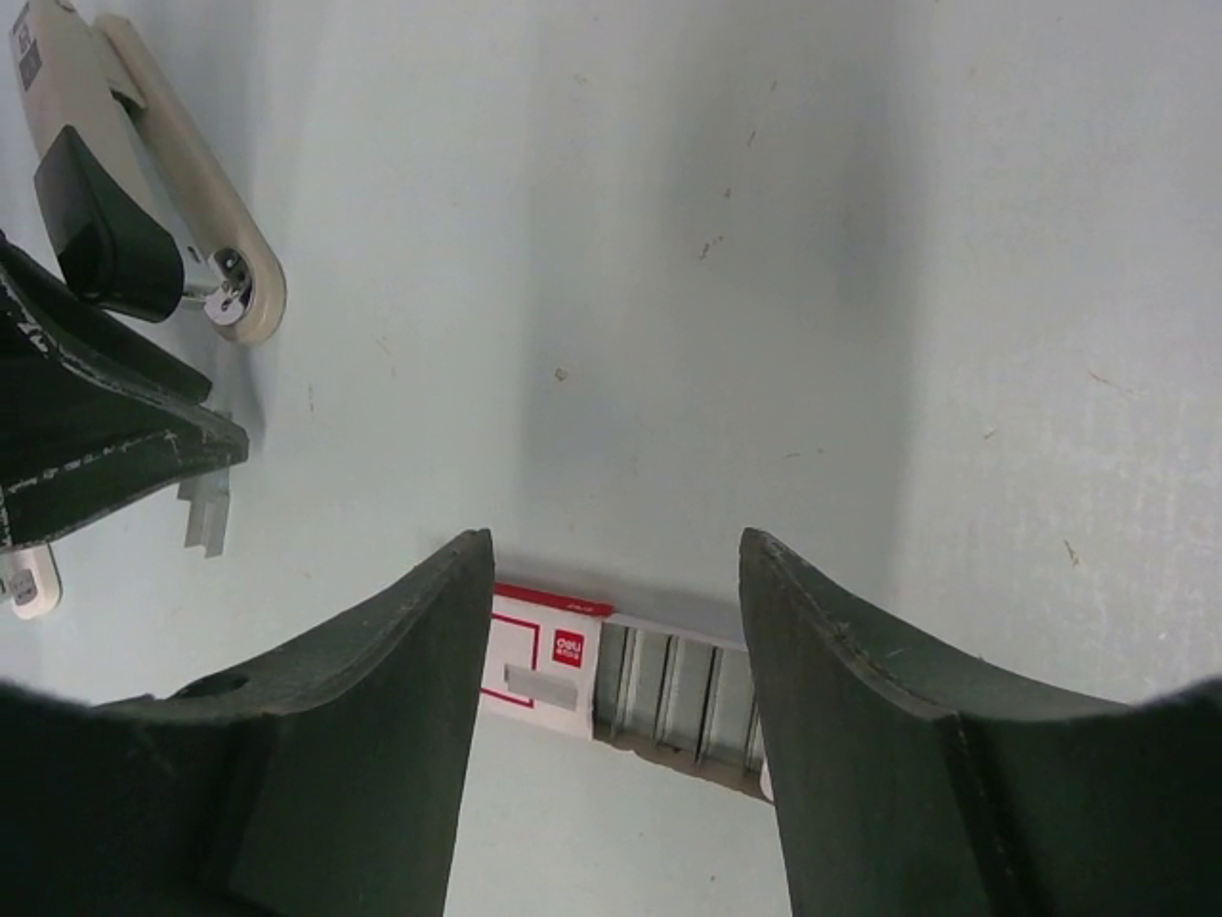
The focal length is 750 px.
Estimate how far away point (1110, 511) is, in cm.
16.4
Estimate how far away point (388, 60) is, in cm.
24.2
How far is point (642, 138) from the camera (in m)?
0.206
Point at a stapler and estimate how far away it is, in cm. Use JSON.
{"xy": [155, 234], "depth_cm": 23.5}
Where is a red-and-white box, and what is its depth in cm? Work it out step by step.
Position in the image: (541, 663)
Edges: (533, 723), (554, 595)
Apparent size = sqrt((554 - 533)**2 + (723 - 595)**2) = 130 px
Real size ~ 4.0 cm
Distance from the camera = focal length * real size / apparent size = 750 * 4.0 / 130 = 23.1 cm
